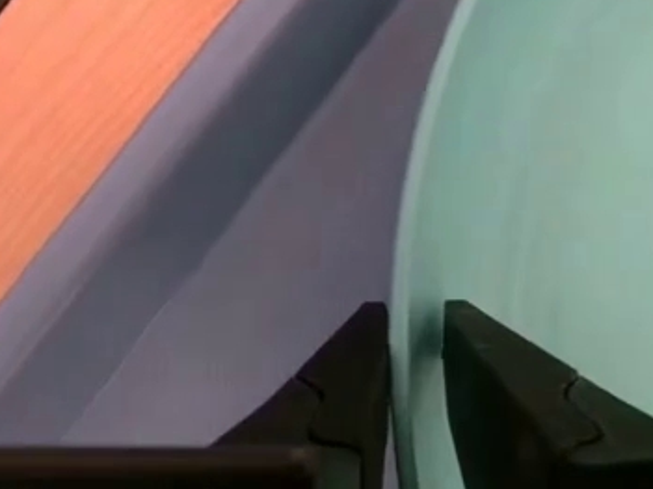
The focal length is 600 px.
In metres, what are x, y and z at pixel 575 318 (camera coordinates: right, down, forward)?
(0.051, 0.015, 0.121)

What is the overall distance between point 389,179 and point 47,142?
0.236 ft

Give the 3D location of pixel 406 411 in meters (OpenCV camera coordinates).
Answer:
(0.013, 0.027, 0.097)

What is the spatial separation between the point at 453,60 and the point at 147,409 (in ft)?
0.306

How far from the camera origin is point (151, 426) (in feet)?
0.420

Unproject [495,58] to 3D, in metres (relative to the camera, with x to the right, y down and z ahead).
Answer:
(0.032, -0.036, 0.111)

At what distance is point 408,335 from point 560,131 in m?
0.053

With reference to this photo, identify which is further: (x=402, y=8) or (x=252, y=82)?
(x=402, y=8)

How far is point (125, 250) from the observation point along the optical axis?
0.359 ft

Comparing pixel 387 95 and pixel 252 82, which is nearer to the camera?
pixel 252 82

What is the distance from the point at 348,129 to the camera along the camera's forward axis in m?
0.130

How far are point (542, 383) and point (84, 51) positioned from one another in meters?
0.110

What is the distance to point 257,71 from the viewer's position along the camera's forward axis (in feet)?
0.357

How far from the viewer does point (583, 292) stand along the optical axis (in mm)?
122

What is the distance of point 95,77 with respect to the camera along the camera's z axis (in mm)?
126

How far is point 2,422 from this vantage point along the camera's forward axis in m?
0.111

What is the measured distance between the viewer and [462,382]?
89mm

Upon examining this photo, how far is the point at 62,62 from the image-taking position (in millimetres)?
126

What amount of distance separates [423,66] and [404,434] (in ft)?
0.258

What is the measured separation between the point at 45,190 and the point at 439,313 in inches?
3.29
